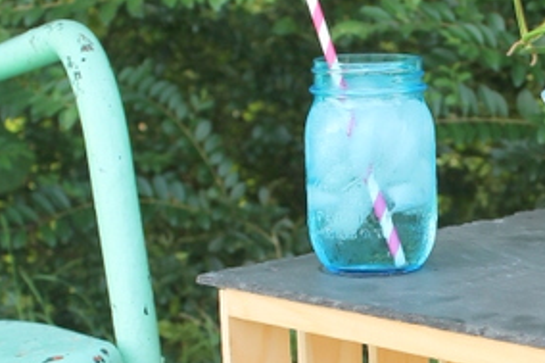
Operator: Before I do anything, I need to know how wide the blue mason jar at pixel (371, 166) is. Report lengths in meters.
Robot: approximately 0.075 m
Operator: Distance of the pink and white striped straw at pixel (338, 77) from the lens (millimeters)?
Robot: approximately 1508 mm
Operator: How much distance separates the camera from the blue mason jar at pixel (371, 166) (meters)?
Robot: approximately 1.496 m
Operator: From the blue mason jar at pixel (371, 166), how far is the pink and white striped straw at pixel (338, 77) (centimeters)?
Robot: approximately 5.9 cm
